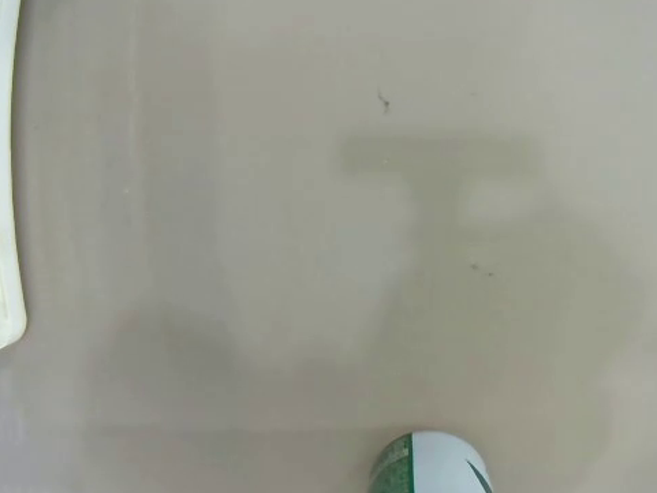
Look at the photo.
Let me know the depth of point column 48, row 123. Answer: 18.6 centimeters.
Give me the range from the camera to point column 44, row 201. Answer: 19.7 centimeters.
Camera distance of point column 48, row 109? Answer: 18.4 centimeters.
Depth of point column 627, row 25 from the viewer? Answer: 16.5 centimeters.
